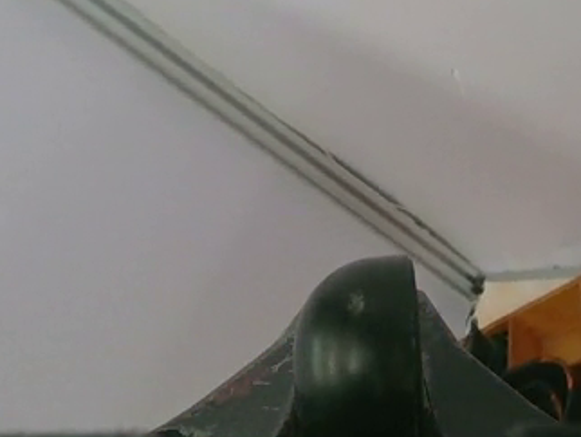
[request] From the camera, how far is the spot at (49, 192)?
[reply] 70.1cm
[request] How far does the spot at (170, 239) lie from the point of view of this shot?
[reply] 74.2cm
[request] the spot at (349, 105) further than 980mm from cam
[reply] Nope
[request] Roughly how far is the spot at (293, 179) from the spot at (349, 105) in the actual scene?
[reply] 14.1cm
